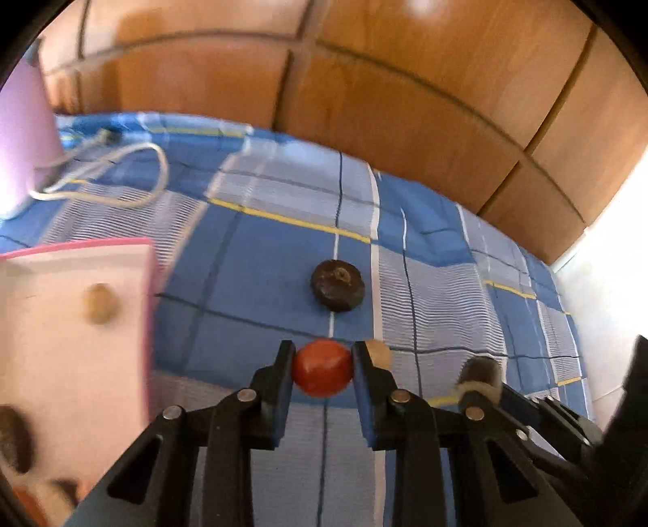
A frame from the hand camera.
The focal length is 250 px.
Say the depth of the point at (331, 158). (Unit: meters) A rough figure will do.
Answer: 0.29
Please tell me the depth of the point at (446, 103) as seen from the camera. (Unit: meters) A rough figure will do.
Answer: 0.25
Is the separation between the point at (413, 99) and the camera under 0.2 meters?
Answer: no
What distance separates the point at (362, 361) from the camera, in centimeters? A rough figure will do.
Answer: 10
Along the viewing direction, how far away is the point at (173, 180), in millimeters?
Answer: 213
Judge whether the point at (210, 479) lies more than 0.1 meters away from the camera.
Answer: no
